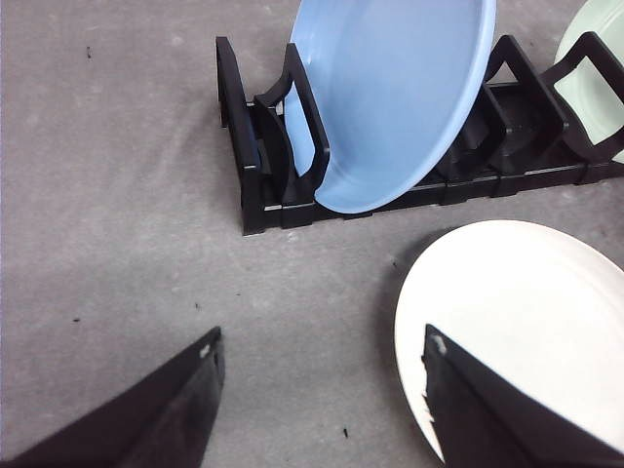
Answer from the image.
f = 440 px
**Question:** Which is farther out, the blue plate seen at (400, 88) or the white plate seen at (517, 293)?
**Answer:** white plate

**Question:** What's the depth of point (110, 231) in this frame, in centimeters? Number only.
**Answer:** 31.6

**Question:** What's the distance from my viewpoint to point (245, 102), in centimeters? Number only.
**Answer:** 29.8

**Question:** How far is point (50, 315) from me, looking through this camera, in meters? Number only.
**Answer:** 0.281

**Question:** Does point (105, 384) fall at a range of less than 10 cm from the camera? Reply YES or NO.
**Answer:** NO

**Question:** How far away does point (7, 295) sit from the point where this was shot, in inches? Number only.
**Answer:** 11.1

